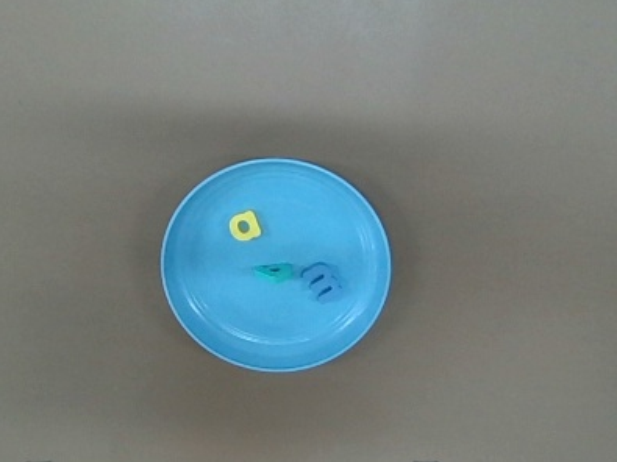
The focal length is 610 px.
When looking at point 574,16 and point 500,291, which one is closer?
point 574,16

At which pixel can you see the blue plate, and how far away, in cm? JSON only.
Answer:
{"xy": [222, 311], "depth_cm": 54.8}

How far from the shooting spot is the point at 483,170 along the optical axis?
1.717 ft

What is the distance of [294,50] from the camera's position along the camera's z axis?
19.27 inches

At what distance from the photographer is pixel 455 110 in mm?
507

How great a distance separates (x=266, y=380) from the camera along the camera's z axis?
582 mm

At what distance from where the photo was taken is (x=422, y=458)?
61.3 cm

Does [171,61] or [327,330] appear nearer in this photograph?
[171,61]

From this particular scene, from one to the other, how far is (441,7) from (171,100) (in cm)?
22.8

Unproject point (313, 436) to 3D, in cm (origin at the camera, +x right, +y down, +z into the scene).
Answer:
(0.4, 20.6, 60.3)

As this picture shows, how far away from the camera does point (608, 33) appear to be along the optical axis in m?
0.49

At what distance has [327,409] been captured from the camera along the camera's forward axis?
0.59 m

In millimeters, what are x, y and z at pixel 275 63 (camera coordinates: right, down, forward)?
(-27, -135, 492)

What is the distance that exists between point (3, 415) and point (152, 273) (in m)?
0.23

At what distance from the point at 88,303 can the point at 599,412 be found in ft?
1.66

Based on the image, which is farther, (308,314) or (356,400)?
(356,400)

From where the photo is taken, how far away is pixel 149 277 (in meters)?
0.55

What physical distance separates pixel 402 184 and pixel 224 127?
0.16 meters
